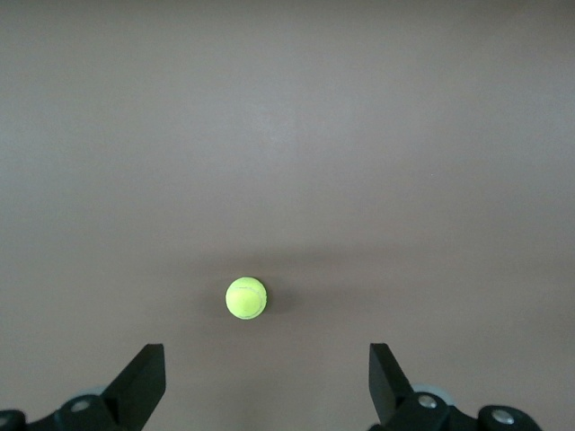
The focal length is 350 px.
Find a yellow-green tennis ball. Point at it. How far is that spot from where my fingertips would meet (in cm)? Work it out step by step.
Where the fingertips would meet: at (268, 350), depth ≈ 16.4 cm
Yellow-green tennis ball: at (246, 296), depth ≈ 55.1 cm
Forward = object depth - fingertip depth = 55.1 - 16.4 = 38.7 cm
Right of the fingertips ≈ -5.9 cm
Down from the fingertips ≈ 6.0 cm
Straight-line distance = √(forward² + right² + down²) = √(38.7² + (-5.9)² + 6.0²) = 39.6 cm
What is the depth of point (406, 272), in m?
0.60
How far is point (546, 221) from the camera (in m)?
0.59
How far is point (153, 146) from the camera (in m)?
0.57
